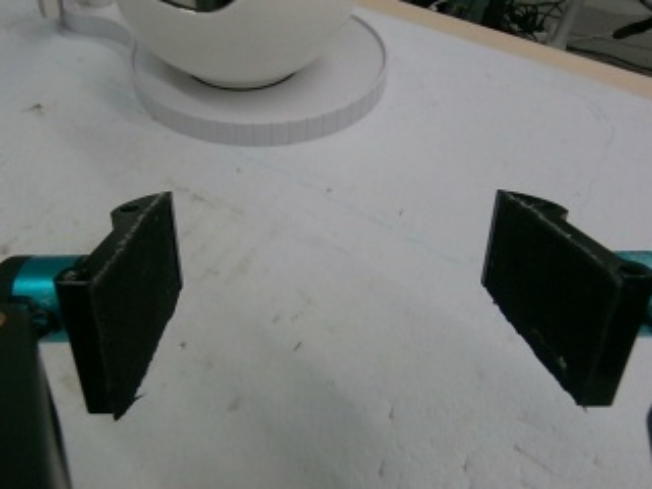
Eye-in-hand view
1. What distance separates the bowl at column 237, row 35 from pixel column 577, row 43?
approximately 202.8 cm
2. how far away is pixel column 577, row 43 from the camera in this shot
approximately 181.1 cm
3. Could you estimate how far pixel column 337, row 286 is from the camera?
approximately 19.2 cm
